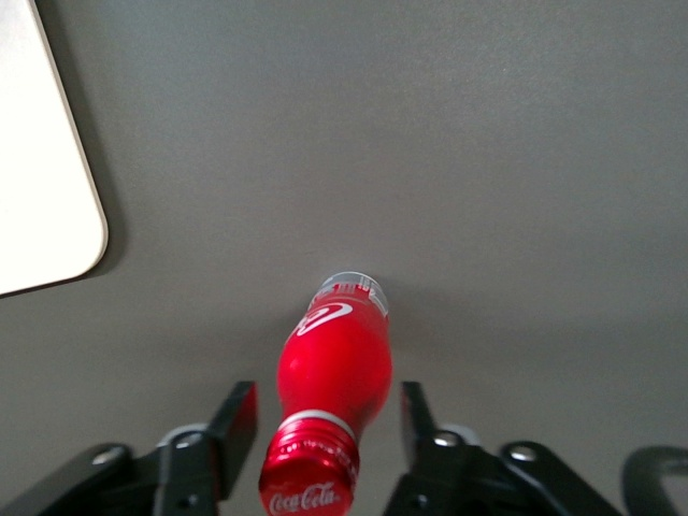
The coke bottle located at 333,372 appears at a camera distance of 14.8 centimeters.
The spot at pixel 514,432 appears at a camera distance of 30.0 centimeters.
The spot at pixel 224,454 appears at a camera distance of 11.3 centimeters.
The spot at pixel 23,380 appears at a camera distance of 30.4 centimeters.
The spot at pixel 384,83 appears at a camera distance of 26.5 centimeters.
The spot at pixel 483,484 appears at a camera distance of 9.5 centimeters.
